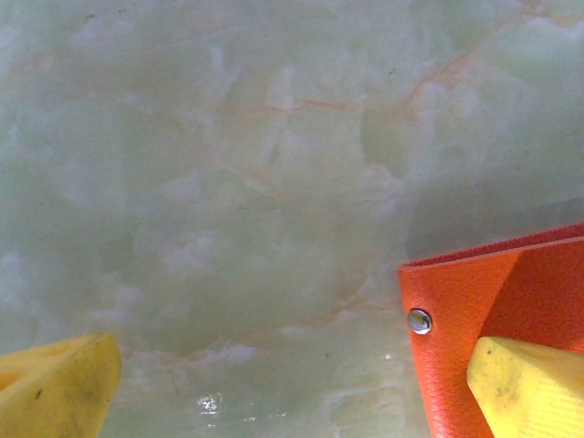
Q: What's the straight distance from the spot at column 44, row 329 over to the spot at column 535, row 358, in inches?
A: about 4.9 in
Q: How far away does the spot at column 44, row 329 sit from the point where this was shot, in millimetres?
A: about 100 mm
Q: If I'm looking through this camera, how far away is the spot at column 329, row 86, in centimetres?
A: about 9.8 cm
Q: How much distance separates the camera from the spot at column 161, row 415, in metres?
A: about 0.100 m
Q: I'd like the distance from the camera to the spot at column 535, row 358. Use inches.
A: about 3.0 in
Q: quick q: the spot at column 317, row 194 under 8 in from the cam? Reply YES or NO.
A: YES
